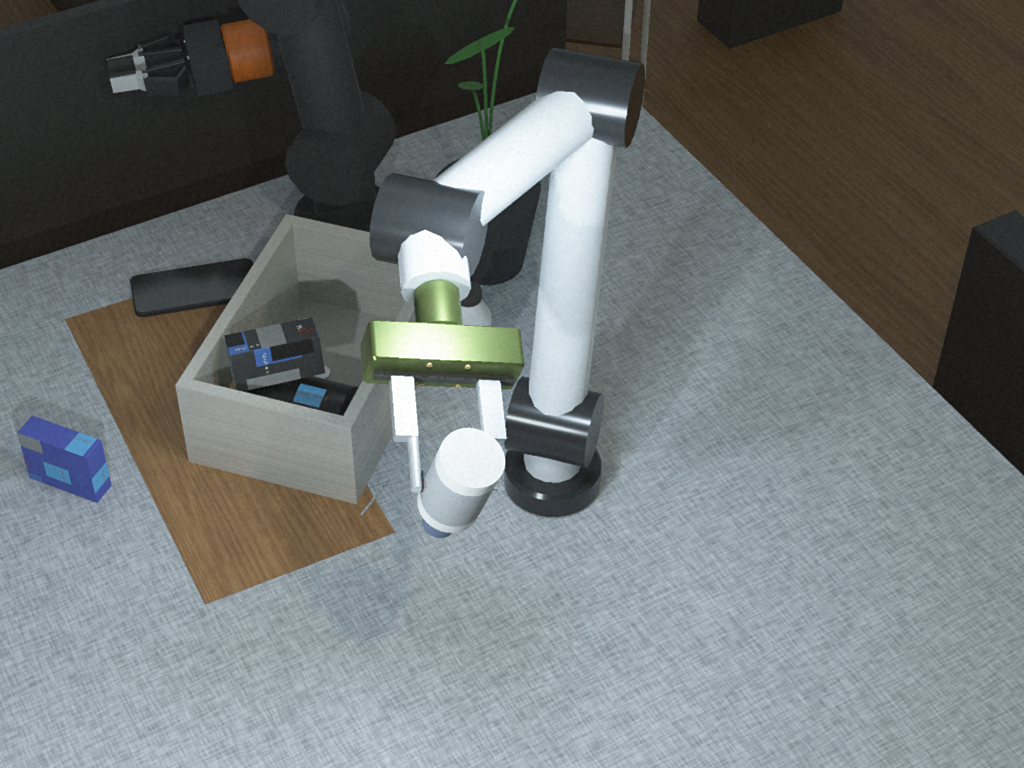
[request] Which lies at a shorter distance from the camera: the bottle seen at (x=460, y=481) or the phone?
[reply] bottle
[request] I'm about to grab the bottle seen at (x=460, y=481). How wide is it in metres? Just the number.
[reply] 0.05
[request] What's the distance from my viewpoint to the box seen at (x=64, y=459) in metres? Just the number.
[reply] 1.90
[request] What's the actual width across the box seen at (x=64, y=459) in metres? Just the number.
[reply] 0.10
